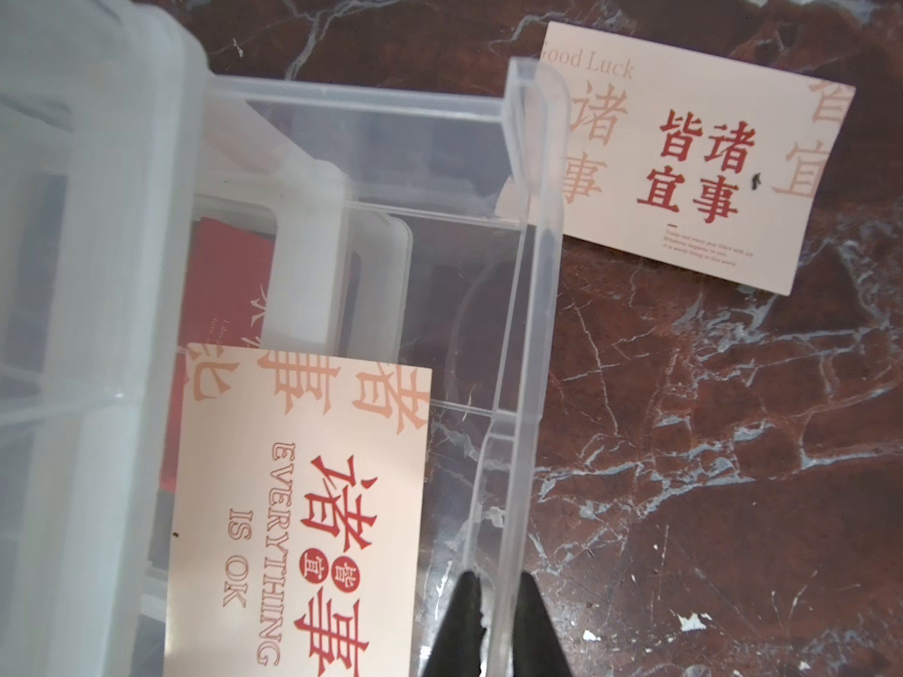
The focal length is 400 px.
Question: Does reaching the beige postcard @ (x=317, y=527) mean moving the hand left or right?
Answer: Left

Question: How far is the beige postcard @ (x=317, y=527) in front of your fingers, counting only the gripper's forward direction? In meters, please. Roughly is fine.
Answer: 0.04 m

